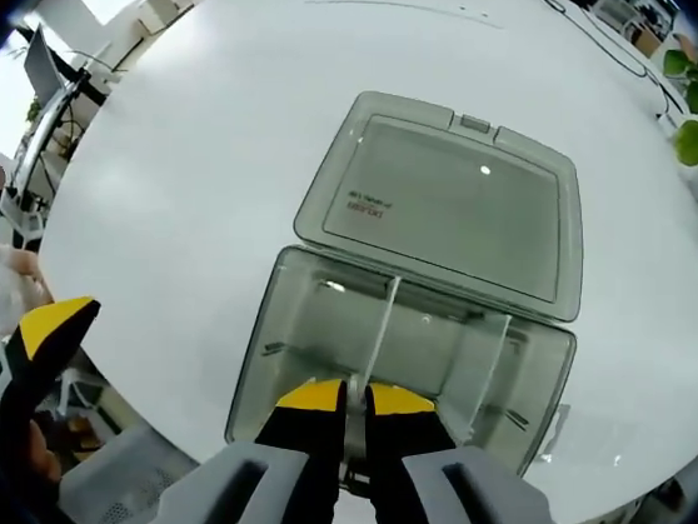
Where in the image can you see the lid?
[444, 195]

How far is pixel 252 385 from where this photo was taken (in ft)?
0.400

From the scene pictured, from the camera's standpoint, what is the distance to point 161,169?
0.693 ft

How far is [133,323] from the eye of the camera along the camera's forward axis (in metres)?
0.182

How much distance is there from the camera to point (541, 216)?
127 mm

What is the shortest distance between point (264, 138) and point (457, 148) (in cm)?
15.1

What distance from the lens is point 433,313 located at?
5.95 inches

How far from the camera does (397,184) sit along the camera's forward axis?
14.3 cm

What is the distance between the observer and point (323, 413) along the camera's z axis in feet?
0.263

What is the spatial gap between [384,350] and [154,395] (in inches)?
8.12

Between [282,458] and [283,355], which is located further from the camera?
[283,355]

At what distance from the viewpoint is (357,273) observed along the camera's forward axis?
0.500 feet

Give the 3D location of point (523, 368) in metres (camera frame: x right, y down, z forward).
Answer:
(0.114, 0.070, 0.135)

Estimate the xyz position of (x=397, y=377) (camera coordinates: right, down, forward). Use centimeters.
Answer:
(2.9, 6.9, 14.7)

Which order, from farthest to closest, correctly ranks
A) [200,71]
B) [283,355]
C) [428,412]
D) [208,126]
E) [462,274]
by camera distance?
1. [200,71]
2. [208,126]
3. [283,355]
4. [462,274]
5. [428,412]

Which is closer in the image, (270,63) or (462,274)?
(462,274)

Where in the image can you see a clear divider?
[380,327]

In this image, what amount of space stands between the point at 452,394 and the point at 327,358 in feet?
0.256

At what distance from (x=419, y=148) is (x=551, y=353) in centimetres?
14.2
